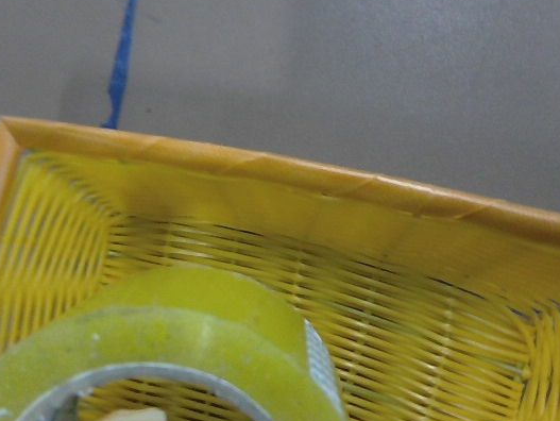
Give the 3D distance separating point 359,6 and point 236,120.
Approximately 87 mm.
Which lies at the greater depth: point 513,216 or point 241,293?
Point 513,216.
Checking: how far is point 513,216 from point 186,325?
Approximately 127 mm.
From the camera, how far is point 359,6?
Approximately 252 mm.
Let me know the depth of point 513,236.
Approximately 178 mm.
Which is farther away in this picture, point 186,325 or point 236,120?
Point 236,120.
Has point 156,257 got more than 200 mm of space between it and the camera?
Yes.
